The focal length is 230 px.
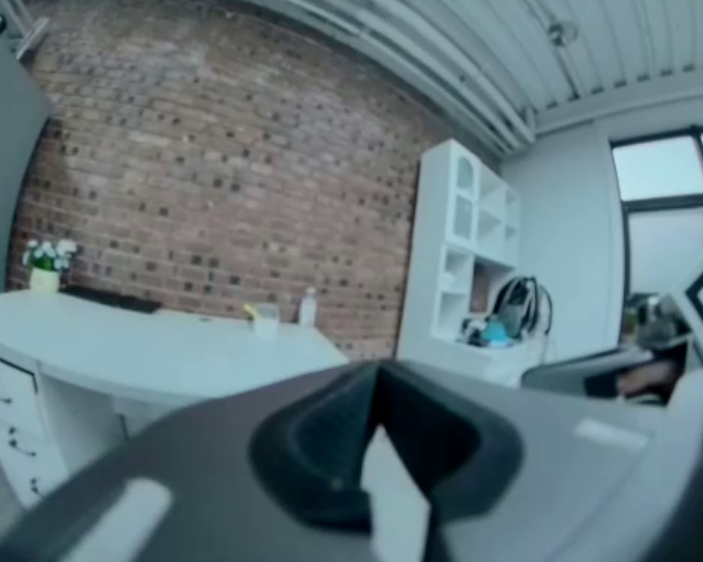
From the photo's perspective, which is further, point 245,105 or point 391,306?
point 391,306

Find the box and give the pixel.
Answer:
[264,312]

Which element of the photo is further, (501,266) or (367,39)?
(501,266)

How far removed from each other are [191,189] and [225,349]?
2.265 feet

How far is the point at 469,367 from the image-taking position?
921 millimetres

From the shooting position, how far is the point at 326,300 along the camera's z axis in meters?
1.167

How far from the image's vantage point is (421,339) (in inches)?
46.64

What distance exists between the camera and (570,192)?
1.307 m

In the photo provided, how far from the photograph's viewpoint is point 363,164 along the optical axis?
1.187 m

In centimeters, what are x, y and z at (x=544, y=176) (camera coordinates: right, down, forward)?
(176.4, -91.7, 149.1)

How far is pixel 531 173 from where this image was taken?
5.247 feet

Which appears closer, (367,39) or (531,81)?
(367,39)

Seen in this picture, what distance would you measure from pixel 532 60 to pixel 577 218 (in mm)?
1401

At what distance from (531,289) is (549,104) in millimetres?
2000

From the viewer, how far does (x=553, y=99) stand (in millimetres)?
1248

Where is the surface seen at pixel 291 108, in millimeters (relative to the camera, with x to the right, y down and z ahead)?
(-333, -879, 960)

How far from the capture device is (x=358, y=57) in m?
1.081

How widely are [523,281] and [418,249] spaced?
683mm
